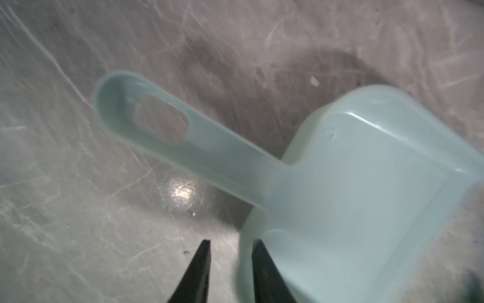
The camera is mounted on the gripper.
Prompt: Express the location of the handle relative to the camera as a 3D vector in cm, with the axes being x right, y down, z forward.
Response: -1.1, 0.0, 10.1

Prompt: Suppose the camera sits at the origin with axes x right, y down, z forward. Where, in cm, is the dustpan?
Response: 8.4, 1.0, 9.9

